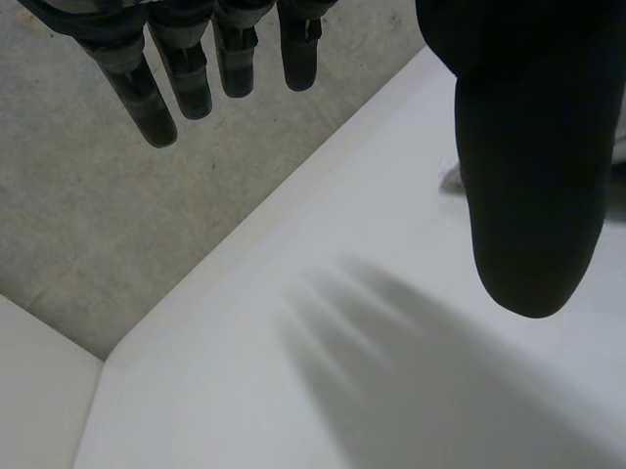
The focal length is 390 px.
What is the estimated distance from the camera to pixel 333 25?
657 mm

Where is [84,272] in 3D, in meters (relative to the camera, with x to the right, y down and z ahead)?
(-0.362, 0.054, 0.601)

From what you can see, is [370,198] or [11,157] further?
[11,157]

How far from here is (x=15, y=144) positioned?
536 mm

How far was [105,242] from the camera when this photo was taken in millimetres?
603

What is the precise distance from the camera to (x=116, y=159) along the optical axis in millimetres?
585

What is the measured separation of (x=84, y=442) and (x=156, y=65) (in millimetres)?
515

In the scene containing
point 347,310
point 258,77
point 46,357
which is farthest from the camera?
point 258,77

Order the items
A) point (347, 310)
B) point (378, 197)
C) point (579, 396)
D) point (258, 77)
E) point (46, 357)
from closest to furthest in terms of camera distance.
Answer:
point (579, 396) → point (347, 310) → point (378, 197) → point (46, 357) → point (258, 77)

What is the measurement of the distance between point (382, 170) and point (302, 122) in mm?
265

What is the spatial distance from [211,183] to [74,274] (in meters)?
0.256

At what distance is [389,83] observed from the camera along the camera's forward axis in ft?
2.290

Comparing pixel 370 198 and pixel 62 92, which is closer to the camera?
pixel 370 198

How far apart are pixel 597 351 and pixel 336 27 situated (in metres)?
0.647

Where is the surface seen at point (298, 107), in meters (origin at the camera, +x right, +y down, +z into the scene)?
(-0.026, -0.226, 0.666)

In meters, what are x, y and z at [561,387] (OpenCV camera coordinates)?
(0.111, 0.067, 0.170)

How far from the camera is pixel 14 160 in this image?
21.25 inches

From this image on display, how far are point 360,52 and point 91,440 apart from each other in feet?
2.306

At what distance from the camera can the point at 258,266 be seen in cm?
49.5

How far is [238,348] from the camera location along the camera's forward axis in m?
0.378

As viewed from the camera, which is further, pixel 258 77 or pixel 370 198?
pixel 258 77

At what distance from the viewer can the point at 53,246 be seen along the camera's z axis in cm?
57.9

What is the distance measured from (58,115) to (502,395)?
63.6 centimetres
